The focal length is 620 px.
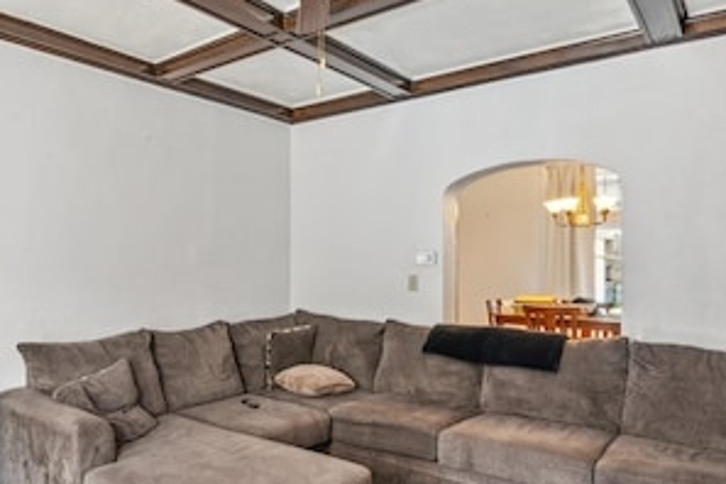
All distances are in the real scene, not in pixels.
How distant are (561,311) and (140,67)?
3.90 m

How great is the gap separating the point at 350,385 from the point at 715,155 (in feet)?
8.01

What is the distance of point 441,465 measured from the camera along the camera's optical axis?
3.51 meters

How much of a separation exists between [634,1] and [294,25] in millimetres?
1598

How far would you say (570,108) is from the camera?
4418 mm

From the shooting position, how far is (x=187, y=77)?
4131 mm

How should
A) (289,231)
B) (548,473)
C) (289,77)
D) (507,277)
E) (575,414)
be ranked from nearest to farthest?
(548,473) → (575,414) → (289,77) → (289,231) → (507,277)

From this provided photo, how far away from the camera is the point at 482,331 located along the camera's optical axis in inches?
168

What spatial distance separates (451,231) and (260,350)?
1.67 m

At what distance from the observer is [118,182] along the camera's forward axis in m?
3.88

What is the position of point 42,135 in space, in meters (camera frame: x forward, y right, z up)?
(3.39, -1.87, 0.63)

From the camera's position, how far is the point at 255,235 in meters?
5.09

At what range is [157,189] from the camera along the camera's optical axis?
4.19 m

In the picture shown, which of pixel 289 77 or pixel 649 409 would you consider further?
pixel 289 77

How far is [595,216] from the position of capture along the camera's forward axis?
735 centimetres

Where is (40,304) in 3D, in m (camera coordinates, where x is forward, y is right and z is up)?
(3.30, -1.88, -0.35)

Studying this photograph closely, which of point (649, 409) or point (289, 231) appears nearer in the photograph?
point (649, 409)

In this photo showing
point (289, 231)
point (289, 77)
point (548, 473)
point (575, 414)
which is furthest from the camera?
point (289, 231)

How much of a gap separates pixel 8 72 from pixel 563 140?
3381 mm

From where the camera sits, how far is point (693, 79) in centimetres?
410

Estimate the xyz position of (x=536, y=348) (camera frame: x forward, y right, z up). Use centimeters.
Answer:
(399, 97, -66)

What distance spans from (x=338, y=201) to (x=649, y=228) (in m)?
2.18

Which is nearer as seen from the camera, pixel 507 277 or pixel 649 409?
pixel 649 409
